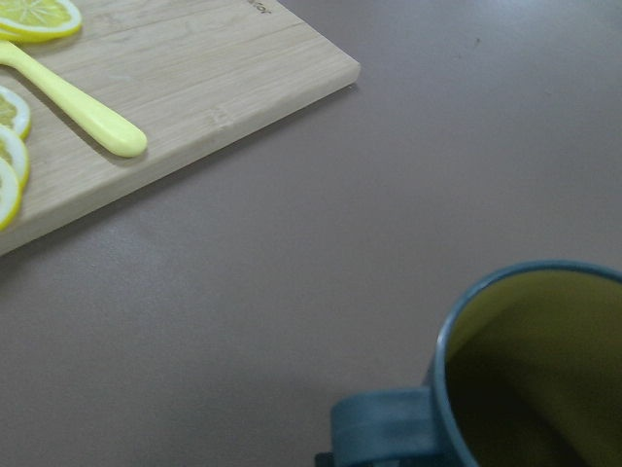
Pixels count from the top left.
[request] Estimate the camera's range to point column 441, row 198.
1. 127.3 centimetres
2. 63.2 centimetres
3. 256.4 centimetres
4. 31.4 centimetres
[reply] 4. 31.4 centimetres
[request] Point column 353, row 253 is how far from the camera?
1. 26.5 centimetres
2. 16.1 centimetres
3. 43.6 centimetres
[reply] 1. 26.5 centimetres
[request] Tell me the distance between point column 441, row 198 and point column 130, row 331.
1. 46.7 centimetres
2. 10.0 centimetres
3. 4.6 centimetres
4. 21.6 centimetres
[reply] 4. 21.6 centimetres
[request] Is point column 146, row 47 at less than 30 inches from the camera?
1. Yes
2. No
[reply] 1. Yes
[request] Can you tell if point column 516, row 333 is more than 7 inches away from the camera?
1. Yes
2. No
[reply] 2. No
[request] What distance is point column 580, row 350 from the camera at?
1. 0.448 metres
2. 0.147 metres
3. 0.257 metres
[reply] 2. 0.147 metres
